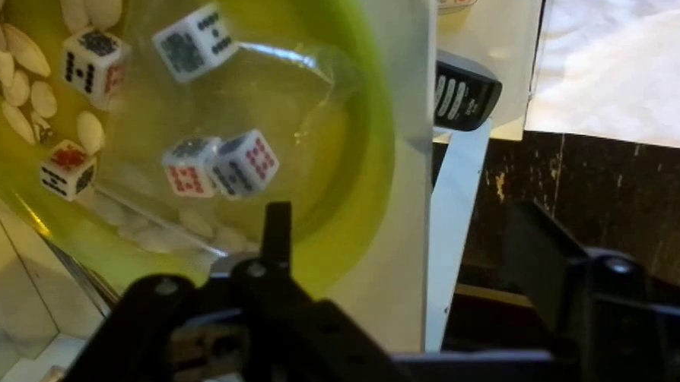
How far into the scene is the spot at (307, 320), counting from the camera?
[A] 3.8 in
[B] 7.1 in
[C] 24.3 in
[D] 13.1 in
A
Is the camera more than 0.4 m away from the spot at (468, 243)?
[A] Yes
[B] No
A
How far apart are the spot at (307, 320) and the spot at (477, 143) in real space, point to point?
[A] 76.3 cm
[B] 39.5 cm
B
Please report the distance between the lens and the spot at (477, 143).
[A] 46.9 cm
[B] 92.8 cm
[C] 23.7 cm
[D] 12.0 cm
A
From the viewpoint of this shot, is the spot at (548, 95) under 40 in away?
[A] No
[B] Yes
B
